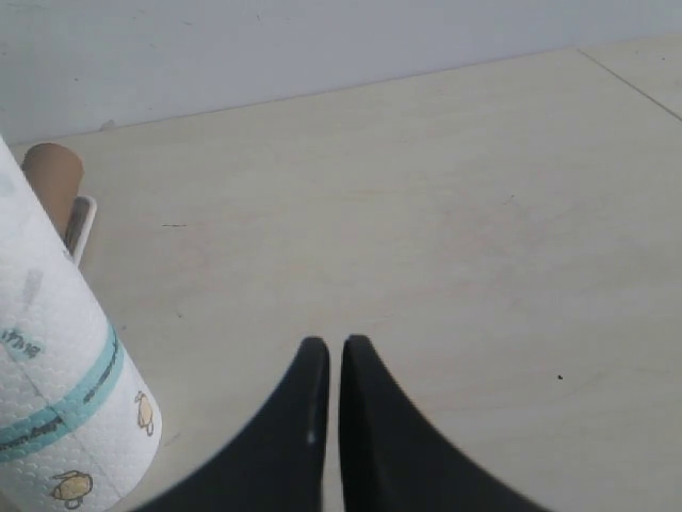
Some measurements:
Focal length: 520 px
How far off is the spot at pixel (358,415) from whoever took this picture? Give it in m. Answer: Around 0.085 meters.
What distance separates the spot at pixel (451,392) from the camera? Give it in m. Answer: Around 0.295 meters.
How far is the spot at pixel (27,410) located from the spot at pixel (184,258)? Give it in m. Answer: Around 0.212 meters.
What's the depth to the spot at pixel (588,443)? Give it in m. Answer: Around 0.261 meters.
